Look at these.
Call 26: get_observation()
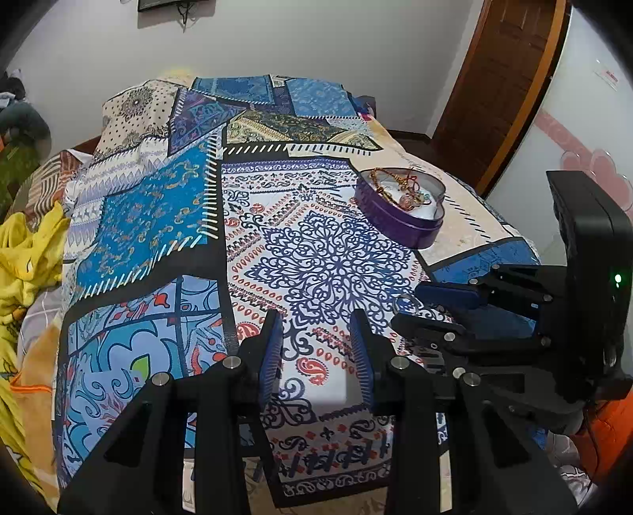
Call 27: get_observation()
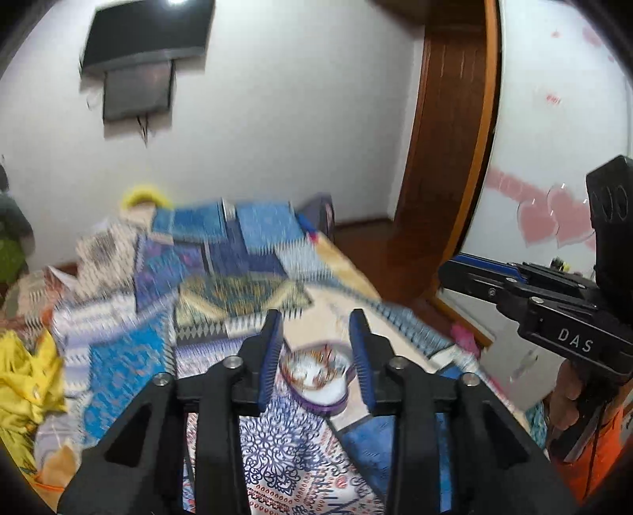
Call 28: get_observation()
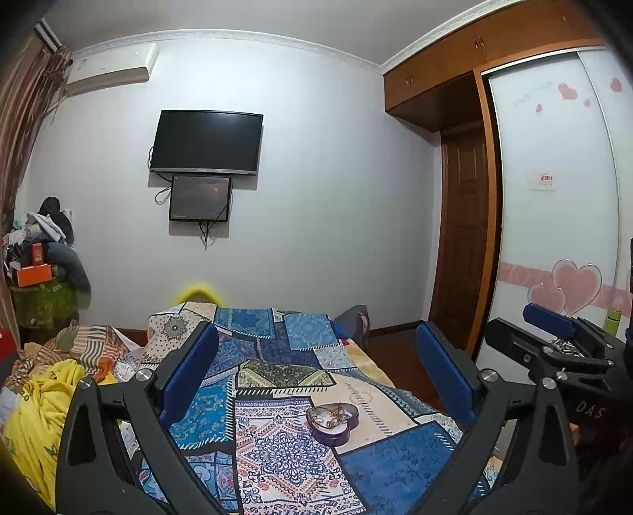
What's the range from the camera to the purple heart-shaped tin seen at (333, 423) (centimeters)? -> 37.2 cm
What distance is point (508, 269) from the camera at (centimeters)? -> 97.6 cm
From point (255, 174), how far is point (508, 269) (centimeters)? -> 161.8 cm
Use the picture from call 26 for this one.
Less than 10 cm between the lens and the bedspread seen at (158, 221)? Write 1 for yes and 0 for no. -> 0
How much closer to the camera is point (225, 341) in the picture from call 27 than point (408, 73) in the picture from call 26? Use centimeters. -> 104.3 cm
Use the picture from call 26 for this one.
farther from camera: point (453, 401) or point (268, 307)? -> point (268, 307)
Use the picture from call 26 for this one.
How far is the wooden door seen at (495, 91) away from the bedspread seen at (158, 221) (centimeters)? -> 214.3 cm
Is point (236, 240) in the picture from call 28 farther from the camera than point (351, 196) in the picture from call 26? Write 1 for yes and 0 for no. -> 1
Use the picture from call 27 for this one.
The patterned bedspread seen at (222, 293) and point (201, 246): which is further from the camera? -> point (201, 246)
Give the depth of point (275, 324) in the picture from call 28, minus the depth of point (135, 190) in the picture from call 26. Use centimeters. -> 71.2 cm
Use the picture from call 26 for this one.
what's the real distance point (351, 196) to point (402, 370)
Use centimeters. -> 22.5 cm
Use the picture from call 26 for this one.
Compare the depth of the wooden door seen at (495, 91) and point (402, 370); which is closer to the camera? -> point (402, 370)
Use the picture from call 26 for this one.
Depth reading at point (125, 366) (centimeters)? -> 10.0 cm
